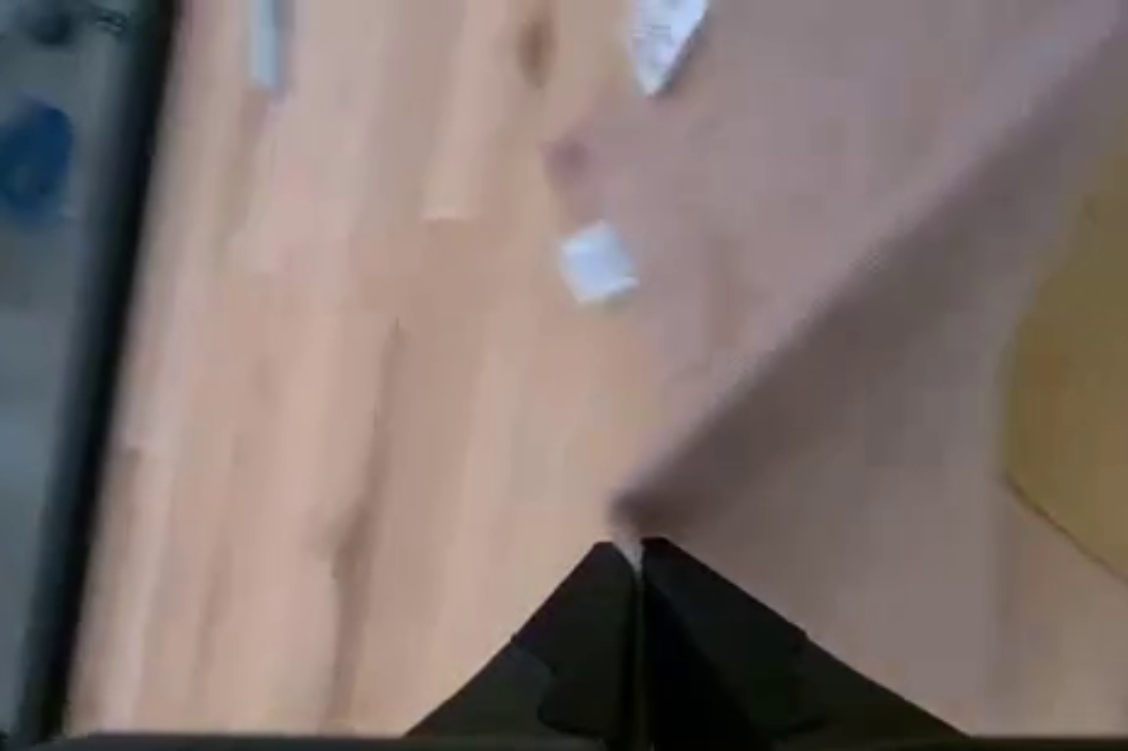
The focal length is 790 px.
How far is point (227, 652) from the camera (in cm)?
37.7
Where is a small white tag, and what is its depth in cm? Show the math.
Location: (594, 258)
Edge pixels: (578, 231), (612, 298)
Apparent span = √((612 - 578)² + (298 - 231)²) = 75 px
Real span ≈ 3.0 cm
Depth = focal length × real span / apparent span = 790 × 3.0 / 75 = 31.6 cm
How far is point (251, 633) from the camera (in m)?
0.370
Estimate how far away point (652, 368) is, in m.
0.282
